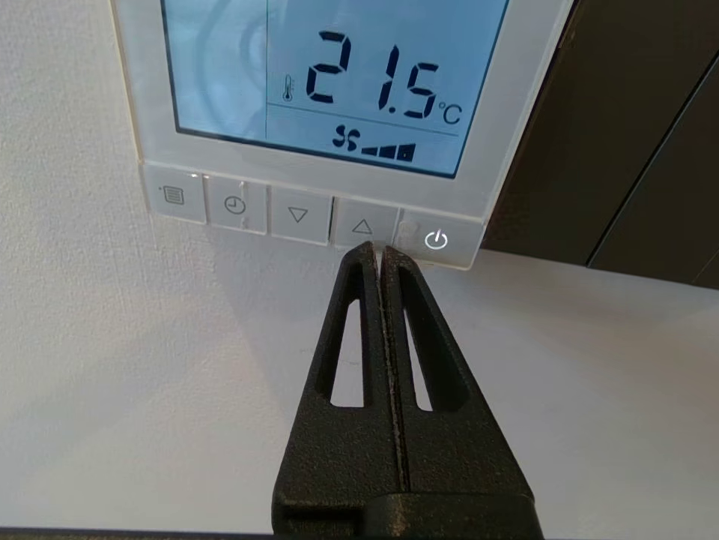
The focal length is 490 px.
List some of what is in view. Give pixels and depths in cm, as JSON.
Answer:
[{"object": "up-arrow button", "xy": [362, 226], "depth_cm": 11.7}, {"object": "power button", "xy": [437, 239], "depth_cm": 11.8}, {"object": "white wall control panel", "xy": [338, 188], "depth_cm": 11.1}]

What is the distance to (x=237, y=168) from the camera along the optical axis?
11.3 cm

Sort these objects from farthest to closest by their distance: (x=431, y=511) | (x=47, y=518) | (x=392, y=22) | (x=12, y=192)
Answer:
(x=47, y=518)
(x=12, y=192)
(x=392, y=22)
(x=431, y=511)

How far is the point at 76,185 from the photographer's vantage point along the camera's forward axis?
0.465 ft

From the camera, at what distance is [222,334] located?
0.175 meters

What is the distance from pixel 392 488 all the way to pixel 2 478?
29.3 cm

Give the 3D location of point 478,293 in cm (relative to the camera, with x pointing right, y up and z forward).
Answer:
(3.6, -0.7, 15.1)

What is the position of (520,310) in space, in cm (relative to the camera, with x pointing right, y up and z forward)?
(5.0, -1.3, 15.4)

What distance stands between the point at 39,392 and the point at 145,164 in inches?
5.98

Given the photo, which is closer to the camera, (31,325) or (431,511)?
(431,511)

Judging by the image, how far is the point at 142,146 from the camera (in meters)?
0.113

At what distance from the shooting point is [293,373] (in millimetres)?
185

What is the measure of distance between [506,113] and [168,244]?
10.7 cm

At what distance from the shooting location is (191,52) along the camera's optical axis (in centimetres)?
9.7

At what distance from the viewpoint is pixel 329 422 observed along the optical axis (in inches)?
3.20

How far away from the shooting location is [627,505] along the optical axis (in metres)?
0.224

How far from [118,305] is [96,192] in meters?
0.047

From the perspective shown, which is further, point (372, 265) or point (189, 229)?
point (189, 229)
